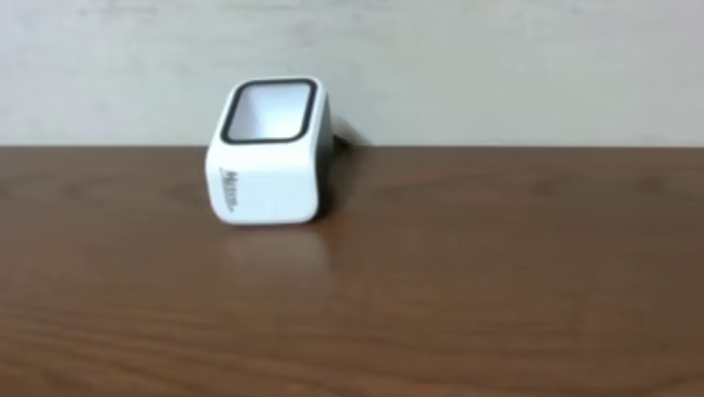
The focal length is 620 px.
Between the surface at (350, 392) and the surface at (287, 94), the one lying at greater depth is the surface at (287, 94).
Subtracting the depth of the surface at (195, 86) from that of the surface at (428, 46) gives -8 centimeters.
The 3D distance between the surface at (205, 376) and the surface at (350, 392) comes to 9 centimeters.
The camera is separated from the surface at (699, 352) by 32 centimeters.
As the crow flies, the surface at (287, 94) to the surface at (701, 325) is 35 centimeters.
